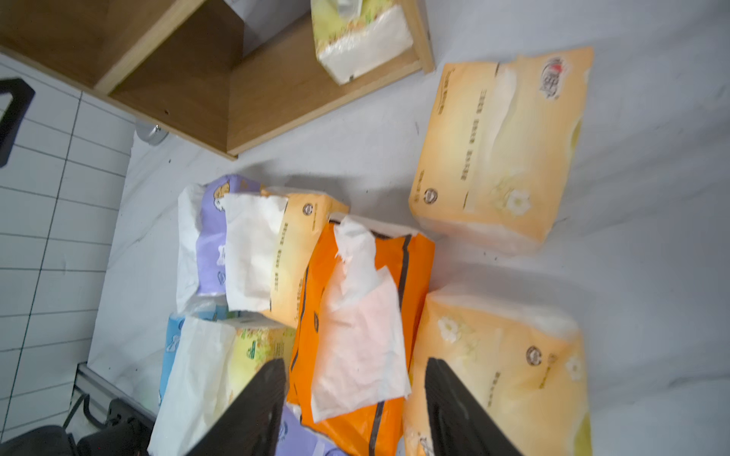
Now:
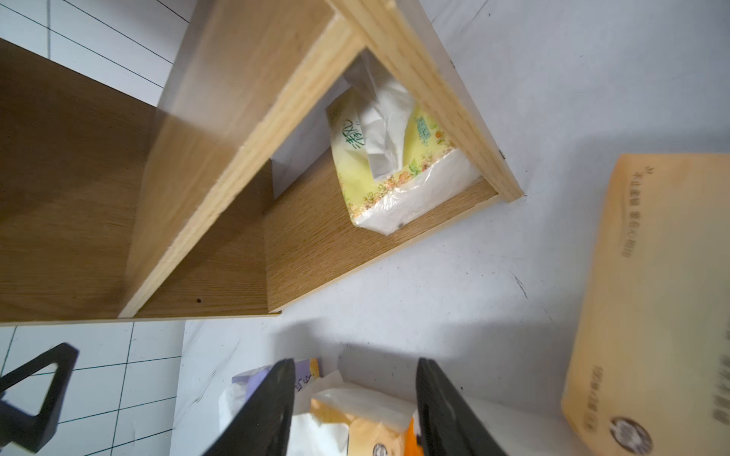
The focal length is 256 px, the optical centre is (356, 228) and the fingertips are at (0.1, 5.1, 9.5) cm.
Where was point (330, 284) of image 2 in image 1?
[286, 131]
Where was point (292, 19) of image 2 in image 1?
out of view
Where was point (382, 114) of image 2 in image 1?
out of view
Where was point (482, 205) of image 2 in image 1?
[408, 69]
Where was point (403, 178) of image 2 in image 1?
[359, 25]
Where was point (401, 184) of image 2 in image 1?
[357, 30]
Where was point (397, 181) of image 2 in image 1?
[355, 26]
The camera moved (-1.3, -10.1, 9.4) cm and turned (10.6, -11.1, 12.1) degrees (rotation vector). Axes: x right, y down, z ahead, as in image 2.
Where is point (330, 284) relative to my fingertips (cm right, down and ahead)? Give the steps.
Match in image 1: (286, 131)
Lens distortion: small, but non-square pixels can throw off triangulation
Estimated depth ≈ 28.1 cm
Right of the camera ≈ -2.9 cm
Down from the camera ≈ 5.8 cm
From the fingertips = (right, down, depth) - fingertips = (-2.9, 5.8, 28.1) - (0.1, 5.1, 9.5) = (-3.0, 0.7, 18.6) cm
Is that point where the fingertips would close? no
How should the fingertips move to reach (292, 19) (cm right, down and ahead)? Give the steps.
Match in image 1: out of view, so can't triangulate
Estimated depth ≈ 9.2 cm
Right of the camera ≈ -2.3 cm
Down from the camera ≈ -7.0 cm
From the fingertips = (right, down, depth) - fingertips = (-2.3, -7.0, 9.2) - (0.1, 5.1, 9.5) = (-2.4, -12.1, -0.3) cm
Is that point where the fingertips would close? no
